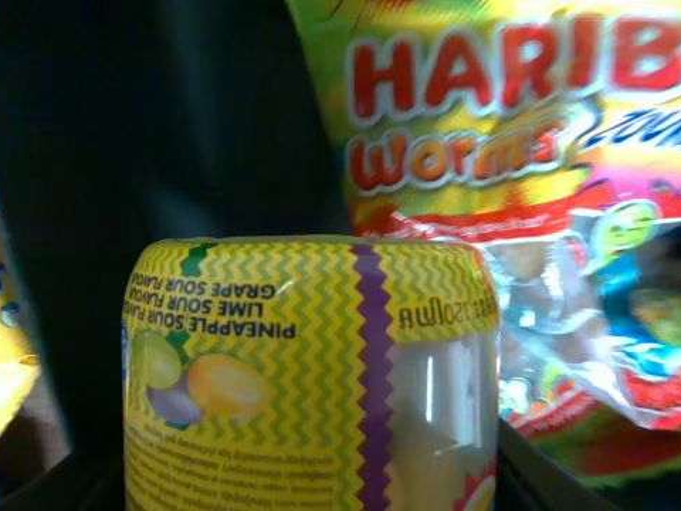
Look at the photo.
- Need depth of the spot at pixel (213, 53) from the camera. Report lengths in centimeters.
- The depth is 13.2cm.
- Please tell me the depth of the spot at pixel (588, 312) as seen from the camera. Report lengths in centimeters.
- Estimated at 13.2cm.
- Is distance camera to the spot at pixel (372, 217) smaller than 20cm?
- Yep.
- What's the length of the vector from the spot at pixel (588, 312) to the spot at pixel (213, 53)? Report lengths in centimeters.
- The distance is about 12.9cm.
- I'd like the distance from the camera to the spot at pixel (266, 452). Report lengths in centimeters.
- I'd say 5.6cm.
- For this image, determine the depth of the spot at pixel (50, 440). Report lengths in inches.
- Its depth is about 2.8in.
